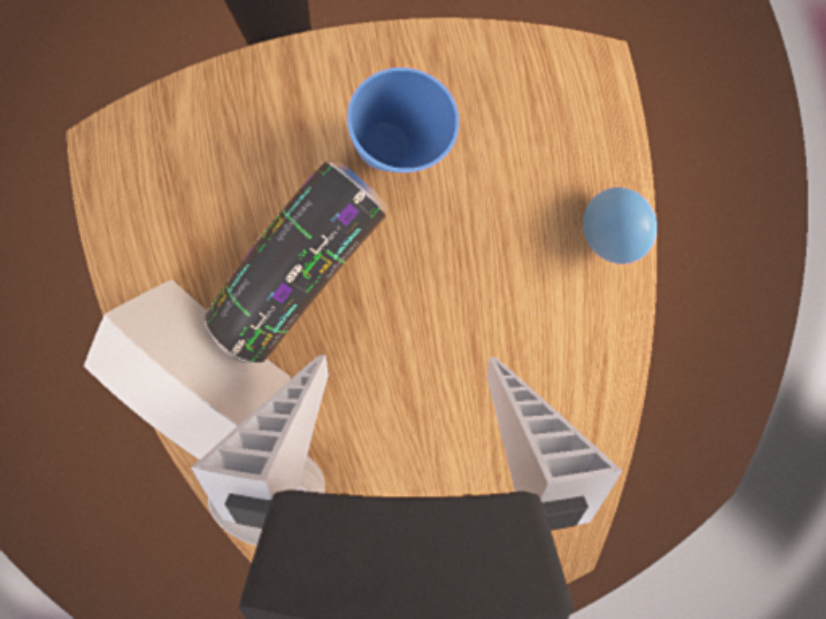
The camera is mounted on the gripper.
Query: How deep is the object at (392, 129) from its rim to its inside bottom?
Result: 0.074 m
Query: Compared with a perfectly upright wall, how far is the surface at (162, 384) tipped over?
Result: 90 degrees
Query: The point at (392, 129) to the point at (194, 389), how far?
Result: 0.208 m
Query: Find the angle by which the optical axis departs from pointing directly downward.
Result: 20 degrees
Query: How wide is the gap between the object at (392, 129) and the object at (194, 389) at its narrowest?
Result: 0.149 m
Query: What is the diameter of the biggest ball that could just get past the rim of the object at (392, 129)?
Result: 0.053 m
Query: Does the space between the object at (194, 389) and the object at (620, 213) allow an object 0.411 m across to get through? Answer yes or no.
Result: No
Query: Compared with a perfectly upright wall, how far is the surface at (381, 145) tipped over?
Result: 90 degrees
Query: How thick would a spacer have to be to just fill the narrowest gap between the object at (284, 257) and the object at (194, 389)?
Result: 0.008 m
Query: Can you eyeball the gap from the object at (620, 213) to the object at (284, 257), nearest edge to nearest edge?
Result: 0.159 m
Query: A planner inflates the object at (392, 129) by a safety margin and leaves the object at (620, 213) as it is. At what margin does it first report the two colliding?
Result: 0.139 m
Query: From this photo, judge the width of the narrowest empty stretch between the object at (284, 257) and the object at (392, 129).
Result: 0.009 m
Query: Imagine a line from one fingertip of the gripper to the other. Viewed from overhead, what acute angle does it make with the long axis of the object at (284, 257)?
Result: 48 degrees
